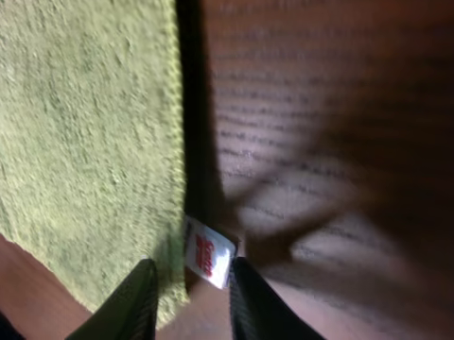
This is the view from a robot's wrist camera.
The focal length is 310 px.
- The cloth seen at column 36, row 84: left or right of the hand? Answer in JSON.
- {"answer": "left"}
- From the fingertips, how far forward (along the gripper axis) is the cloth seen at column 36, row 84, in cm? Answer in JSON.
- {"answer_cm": 4.8}
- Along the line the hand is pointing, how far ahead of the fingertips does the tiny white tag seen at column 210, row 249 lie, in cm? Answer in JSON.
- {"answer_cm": 1.0}
